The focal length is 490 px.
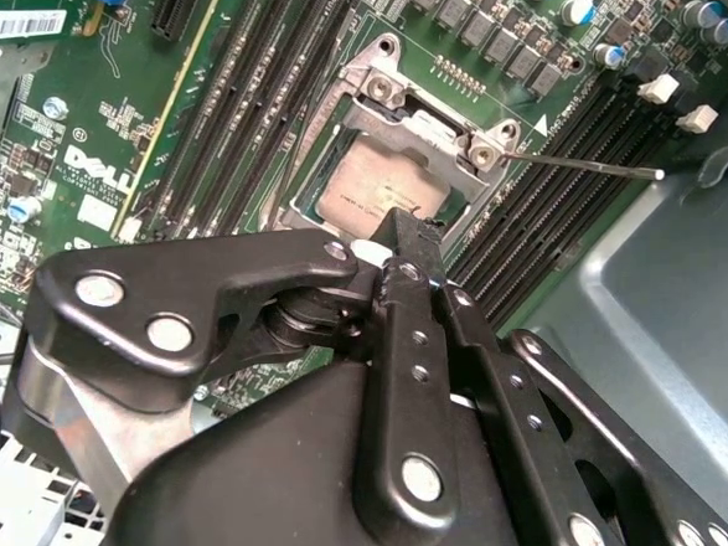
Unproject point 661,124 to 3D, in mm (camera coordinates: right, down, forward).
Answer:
(113, -56, 183)

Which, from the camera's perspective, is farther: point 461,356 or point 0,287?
point 0,287

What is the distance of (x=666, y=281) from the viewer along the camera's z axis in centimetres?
17.6

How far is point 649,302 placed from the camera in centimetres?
17.8

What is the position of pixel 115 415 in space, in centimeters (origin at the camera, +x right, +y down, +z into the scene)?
(-3.4, 1.9, 6.7)

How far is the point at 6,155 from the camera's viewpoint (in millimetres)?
189

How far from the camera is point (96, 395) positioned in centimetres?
6.8

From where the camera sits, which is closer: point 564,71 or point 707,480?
point 707,480

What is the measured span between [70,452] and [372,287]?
0.069 m

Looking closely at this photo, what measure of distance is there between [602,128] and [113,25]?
0.180 meters

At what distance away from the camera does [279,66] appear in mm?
172

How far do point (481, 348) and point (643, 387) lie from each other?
8.9 centimetres

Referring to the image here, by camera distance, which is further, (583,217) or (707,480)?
(583,217)

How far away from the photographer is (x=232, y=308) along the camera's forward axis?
8.8 centimetres

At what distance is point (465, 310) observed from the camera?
0.123 metres

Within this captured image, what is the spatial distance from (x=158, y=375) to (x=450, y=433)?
0.043 metres

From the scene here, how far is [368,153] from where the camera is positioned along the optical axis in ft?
0.600
